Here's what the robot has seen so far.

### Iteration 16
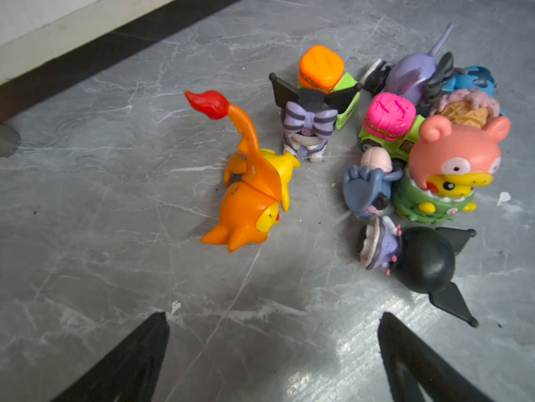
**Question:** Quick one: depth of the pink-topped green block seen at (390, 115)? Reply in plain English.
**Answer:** I'd estimate 144 mm.

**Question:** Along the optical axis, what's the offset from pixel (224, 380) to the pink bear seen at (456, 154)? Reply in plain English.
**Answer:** I'd say -31 mm.


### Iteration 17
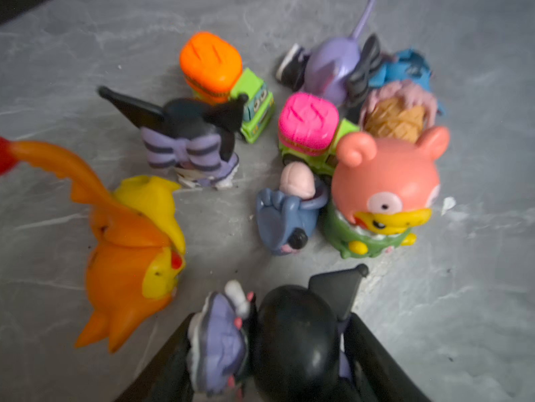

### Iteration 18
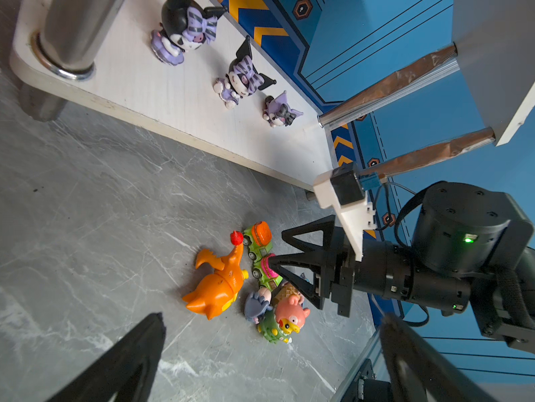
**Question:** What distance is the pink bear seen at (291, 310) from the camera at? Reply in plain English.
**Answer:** Roughly 289 mm from the viewpoint.

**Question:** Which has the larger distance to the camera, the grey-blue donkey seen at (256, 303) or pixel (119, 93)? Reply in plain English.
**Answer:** It would be the grey-blue donkey seen at (256, 303).


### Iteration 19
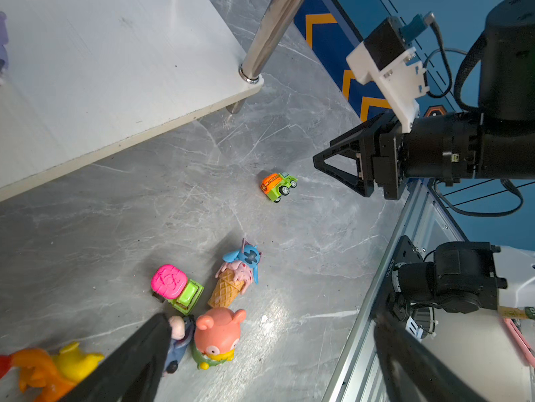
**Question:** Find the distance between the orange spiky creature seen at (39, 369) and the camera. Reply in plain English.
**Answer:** Roughly 152 mm.

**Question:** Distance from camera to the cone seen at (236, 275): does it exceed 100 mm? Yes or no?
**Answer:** yes


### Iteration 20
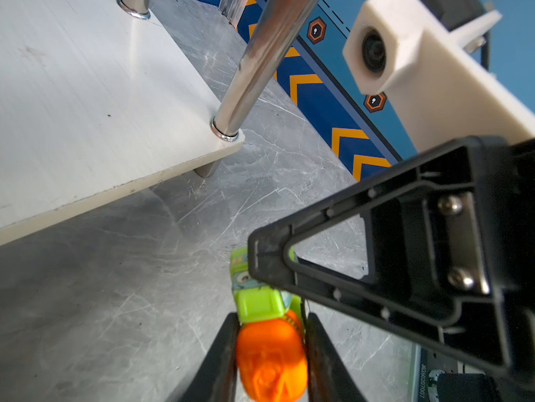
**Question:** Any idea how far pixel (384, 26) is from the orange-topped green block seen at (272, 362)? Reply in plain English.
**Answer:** roughly 128 mm

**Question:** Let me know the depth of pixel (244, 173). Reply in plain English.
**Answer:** I'd say 309 mm.

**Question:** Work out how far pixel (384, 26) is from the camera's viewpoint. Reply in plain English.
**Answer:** Roughly 92 mm.

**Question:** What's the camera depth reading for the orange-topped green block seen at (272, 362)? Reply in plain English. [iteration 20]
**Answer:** Maybe 74 mm.

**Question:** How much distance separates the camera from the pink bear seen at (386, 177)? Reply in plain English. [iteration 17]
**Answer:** It's about 82 mm away.


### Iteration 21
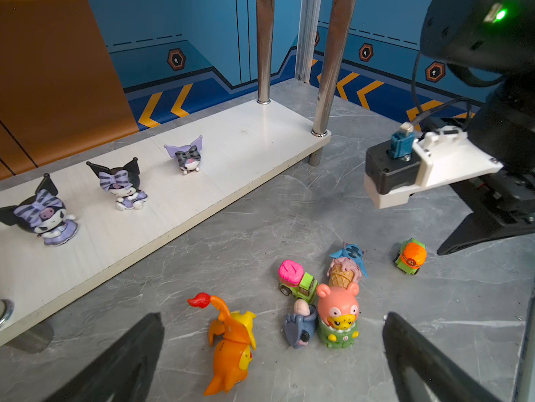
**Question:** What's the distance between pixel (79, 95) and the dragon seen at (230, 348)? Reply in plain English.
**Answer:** Estimated: 523 mm.

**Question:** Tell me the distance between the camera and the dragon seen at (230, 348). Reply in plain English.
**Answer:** Its depth is about 218 mm.

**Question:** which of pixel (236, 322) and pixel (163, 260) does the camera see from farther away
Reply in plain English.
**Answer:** The farther one is pixel (163, 260).

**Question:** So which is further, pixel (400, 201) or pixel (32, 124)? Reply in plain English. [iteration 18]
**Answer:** That's pixel (400, 201).

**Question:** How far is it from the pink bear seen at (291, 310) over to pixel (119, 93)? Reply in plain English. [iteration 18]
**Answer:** Approximately 276 mm.

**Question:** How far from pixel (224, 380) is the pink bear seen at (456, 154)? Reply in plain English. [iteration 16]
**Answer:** Best guess: 180 mm.

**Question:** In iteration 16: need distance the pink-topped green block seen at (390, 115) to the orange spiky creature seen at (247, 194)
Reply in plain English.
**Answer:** I get 105 mm.

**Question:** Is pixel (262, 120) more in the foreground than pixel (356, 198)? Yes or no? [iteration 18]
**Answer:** no

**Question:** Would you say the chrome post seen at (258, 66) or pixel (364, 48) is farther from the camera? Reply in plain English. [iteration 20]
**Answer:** That would be the chrome post seen at (258, 66).

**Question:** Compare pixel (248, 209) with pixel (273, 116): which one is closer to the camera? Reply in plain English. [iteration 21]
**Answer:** That's pixel (248, 209).

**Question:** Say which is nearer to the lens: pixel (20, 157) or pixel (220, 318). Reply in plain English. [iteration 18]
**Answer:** Pixel (20, 157) is closest.

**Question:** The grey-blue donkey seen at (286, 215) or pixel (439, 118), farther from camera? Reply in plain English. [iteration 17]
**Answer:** Looks like pixel (439, 118).

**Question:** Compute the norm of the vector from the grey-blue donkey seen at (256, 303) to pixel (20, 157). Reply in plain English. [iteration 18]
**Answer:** Around 251 mm, point to point.

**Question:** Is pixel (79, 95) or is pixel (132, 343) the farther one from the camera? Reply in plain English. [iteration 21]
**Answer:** Pixel (79, 95) is deeper.

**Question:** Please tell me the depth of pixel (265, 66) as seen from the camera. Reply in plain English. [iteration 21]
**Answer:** Approximately 448 mm.

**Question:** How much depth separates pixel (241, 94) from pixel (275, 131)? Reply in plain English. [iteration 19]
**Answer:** Estimated 99 mm.

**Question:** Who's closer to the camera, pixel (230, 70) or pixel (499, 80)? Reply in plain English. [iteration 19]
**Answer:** Pixel (499, 80), by the look of it.

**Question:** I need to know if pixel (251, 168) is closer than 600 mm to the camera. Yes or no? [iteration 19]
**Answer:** yes

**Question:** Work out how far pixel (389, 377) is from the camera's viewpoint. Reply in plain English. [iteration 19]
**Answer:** 86 mm.

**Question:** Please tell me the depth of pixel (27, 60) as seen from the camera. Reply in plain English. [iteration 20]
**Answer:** 153 mm, roughly.

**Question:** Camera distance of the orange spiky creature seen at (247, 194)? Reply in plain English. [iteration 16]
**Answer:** About 132 mm from the camera.

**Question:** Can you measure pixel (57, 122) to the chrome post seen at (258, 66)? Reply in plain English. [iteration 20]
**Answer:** I get 139 mm.

